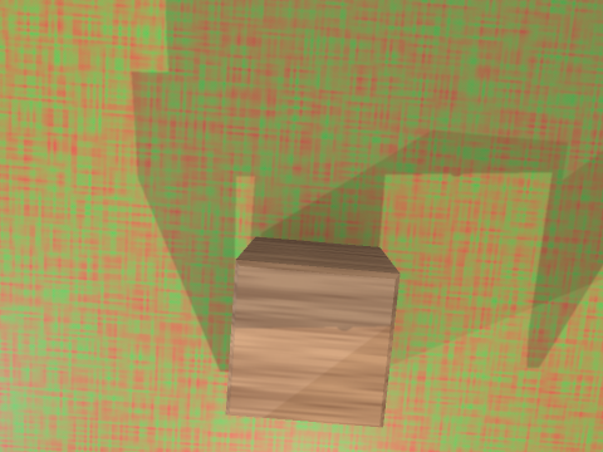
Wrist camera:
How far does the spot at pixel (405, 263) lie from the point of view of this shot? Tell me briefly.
Its depth is about 15.7 cm.
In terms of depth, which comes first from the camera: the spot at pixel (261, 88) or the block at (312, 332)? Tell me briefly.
Should be the block at (312, 332).
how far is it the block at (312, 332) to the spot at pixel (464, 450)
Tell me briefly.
I get 8.8 cm.
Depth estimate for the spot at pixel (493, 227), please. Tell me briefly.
Roughly 15.4 cm from the viewpoint.
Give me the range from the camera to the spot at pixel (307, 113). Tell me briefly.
It's about 15.2 cm away.
